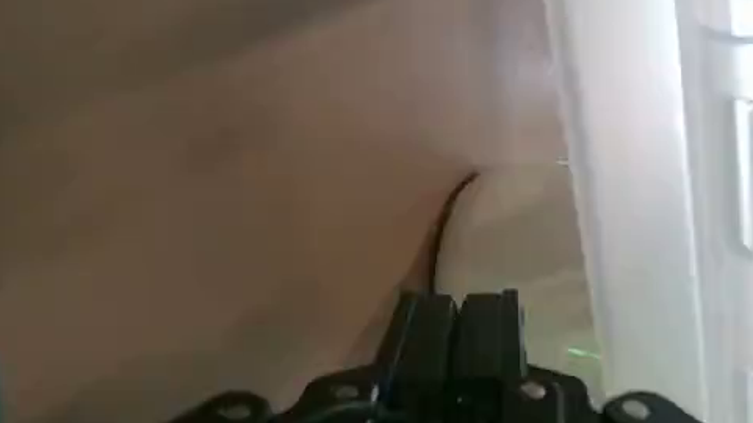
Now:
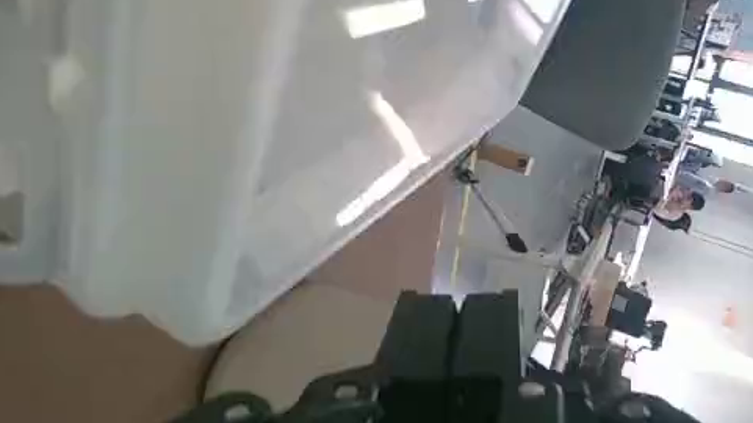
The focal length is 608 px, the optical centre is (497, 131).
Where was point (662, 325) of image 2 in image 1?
hidden
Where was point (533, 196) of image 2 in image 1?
hidden
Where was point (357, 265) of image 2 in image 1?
[515, 164]
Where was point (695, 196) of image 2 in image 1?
hidden
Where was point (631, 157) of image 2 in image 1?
hidden
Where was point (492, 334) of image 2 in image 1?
on the gripper
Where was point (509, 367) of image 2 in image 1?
on the gripper
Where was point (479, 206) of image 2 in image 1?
hidden
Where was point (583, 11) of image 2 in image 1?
out of view
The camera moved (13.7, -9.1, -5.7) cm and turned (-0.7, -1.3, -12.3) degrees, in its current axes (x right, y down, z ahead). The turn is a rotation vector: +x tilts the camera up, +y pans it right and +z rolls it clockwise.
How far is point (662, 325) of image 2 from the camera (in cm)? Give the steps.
In image 1: hidden, so can't triangulate
Depth ≈ 485.6 cm
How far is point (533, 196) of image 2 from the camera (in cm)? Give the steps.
In image 1: hidden, so can't triangulate
Depth ≈ 443.0 cm
